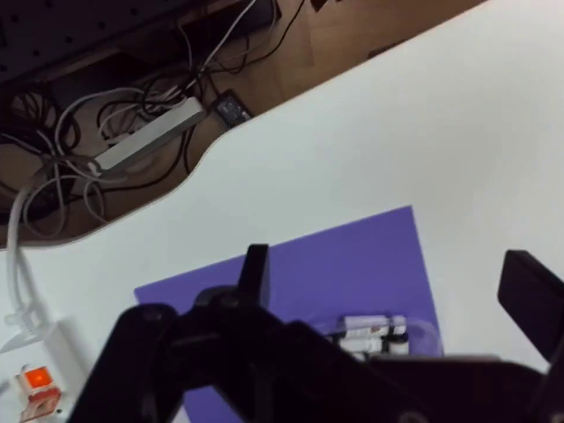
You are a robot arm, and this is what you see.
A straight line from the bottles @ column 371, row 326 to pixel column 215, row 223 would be 21.9 cm long.
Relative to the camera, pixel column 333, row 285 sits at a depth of 50.6 cm.
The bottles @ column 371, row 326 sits 50.5 cm from the camera.
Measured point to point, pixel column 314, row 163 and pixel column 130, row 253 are 22.0 cm apart.
